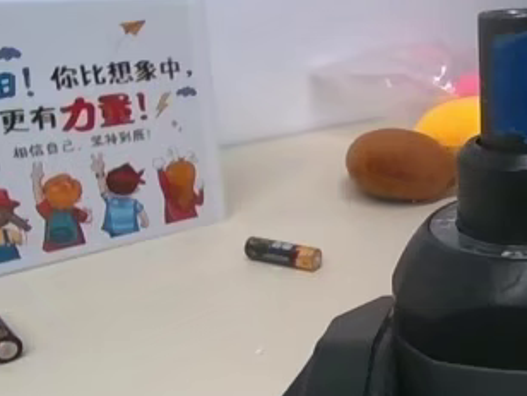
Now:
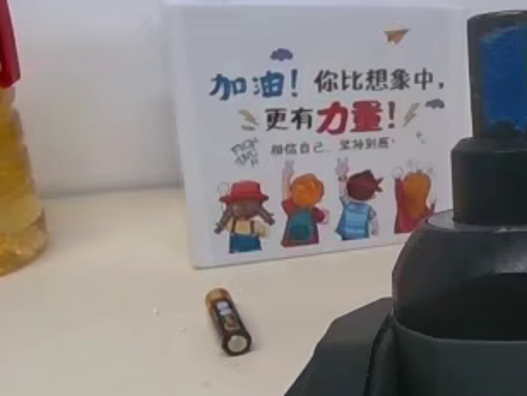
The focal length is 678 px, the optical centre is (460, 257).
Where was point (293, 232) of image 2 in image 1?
[54, 235]
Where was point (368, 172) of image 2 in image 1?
[127, 165]
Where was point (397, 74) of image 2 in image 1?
[141, 65]
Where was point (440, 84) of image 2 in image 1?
[188, 72]
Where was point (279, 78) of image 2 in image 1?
[9, 77]
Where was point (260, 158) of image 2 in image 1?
[2, 163]
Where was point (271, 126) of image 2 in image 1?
[8, 128]
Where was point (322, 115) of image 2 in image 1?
[66, 113]
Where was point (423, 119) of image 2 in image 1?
[176, 107]
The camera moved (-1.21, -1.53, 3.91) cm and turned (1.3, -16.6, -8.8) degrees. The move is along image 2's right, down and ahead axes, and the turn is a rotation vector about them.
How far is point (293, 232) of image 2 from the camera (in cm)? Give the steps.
Same point in image 1: (54, 235)
Lens distortion: too large to triangulate
Depth by eye ≈ 41.4 cm
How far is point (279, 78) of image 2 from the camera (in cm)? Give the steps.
Same point in image 1: (9, 77)
Lens distortion: too large to triangulate
Depth by eye ≈ 37.2 cm
